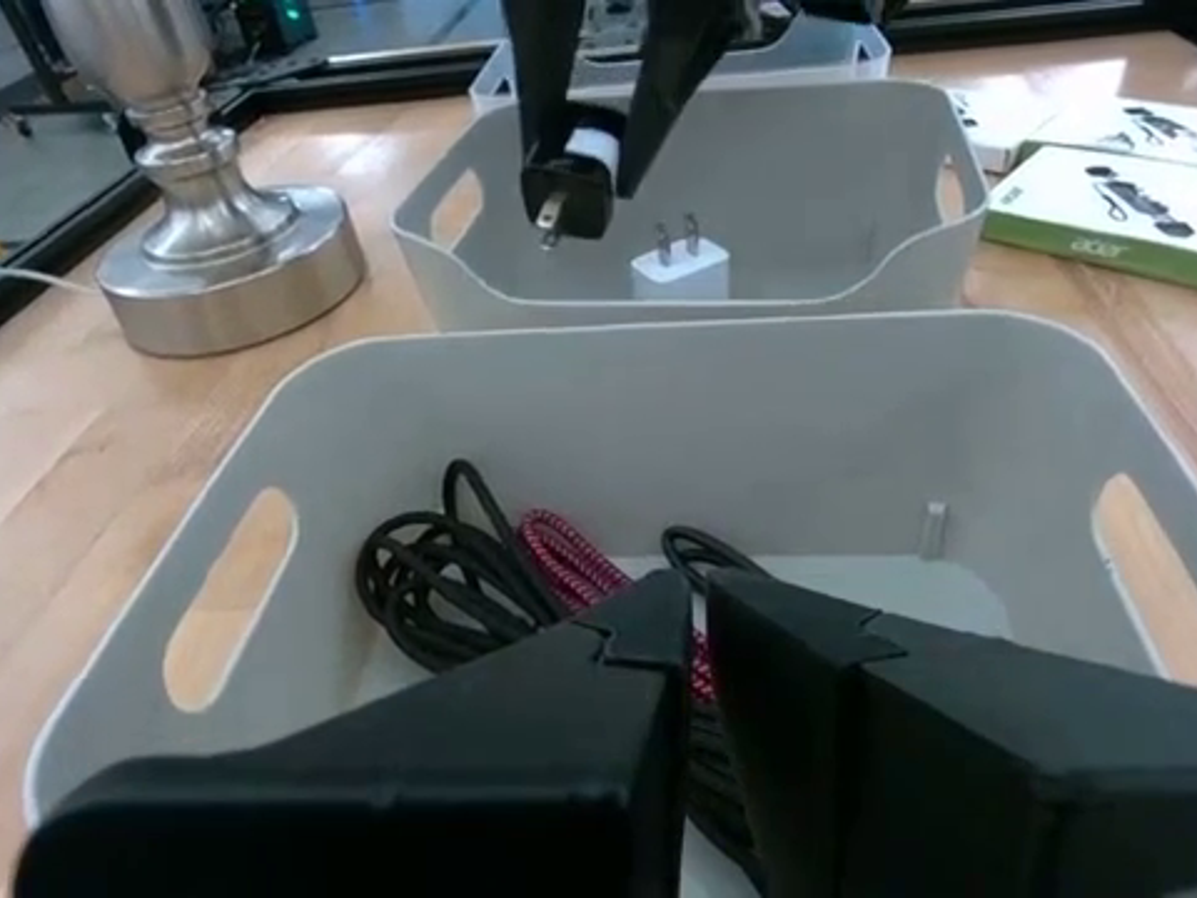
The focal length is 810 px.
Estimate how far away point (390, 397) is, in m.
0.215
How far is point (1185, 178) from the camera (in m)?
0.366
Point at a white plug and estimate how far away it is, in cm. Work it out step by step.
Position in the image: (682, 273)
Opposite edges: (637, 258), (729, 258)
Apparent span = 729 - 637 = 92 px
Physical span ≈ 3.4 cm
Depth = focal length · physical span / apparent span = 810 · 3.4 / 92 = 29.9 cm
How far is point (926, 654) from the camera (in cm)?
6.4
